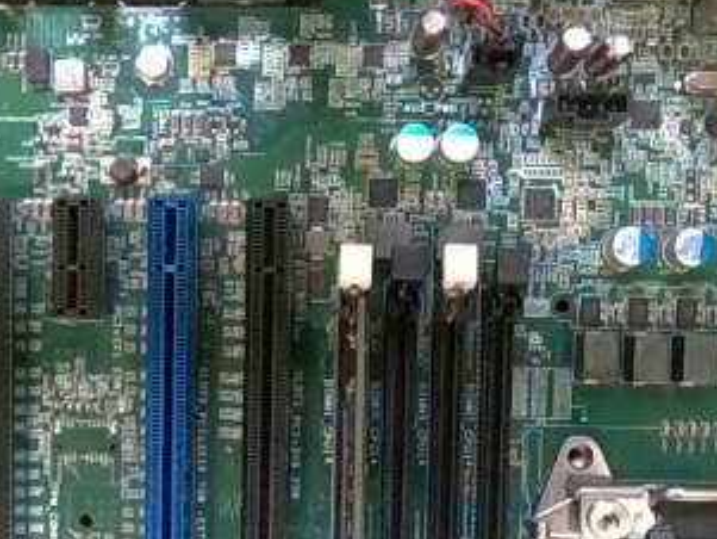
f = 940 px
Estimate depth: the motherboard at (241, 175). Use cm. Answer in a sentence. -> The photo places the motherboard at (241, 175) at a depth of 21 cm.
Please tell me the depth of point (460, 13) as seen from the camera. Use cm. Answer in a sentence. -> Along the camera's viewing axis, point (460, 13) is 21 cm out.
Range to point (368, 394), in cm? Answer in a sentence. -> From where the picture was taken, point (368, 394) is about 20 cm away.
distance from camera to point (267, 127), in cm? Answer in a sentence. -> Point (267, 127) lies at roughly 21 cm from the camera.
